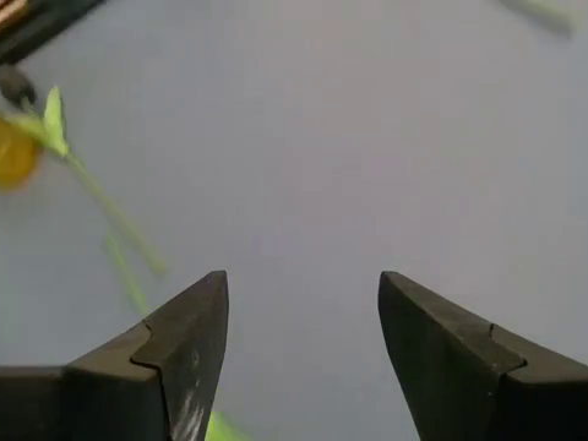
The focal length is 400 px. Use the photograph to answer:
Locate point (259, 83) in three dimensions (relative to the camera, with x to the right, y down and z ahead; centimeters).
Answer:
(-3.3, -12.7, 36.6)

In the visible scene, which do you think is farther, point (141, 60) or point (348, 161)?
point (141, 60)

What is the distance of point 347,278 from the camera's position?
274mm

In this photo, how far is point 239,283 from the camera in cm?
29.1

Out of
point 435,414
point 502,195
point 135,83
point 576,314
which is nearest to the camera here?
point 435,414

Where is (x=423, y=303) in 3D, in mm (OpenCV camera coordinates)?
(27, 17, 85)

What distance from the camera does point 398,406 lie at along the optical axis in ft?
0.78

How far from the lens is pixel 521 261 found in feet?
0.83

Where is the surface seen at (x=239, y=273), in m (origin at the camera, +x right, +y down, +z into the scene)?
(-0.041, 0.040, 0.294)

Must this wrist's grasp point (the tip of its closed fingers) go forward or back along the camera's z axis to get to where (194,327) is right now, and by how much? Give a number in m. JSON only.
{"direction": "back", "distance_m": 0.037}

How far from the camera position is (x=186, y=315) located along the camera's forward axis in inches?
2.95

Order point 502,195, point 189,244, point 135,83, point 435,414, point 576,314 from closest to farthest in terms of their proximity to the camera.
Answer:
point 435,414 < point 576,314 < point 502,195 < point 189,244 < point 135,83

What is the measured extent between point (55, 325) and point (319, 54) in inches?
12.95

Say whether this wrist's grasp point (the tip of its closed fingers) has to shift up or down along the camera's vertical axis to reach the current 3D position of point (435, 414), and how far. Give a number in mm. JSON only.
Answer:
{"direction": "down", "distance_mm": 19}

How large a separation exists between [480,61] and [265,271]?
0.772ft

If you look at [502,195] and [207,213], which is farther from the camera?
[207,213]

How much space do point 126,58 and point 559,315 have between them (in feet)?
1.51

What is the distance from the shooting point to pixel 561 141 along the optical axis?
278 millimetres

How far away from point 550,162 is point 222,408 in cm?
27.4

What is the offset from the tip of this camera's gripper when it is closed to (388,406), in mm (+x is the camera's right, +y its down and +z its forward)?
(53, 92, 128)

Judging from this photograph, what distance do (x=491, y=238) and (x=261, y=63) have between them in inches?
9.97

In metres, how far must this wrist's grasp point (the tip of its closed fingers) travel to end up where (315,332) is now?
0.17

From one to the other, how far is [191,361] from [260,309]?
212 mm

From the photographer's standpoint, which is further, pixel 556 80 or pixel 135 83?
pixel 135 83

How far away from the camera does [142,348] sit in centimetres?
6.2

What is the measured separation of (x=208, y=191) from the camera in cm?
33.1

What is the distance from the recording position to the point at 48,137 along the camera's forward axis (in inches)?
15.39
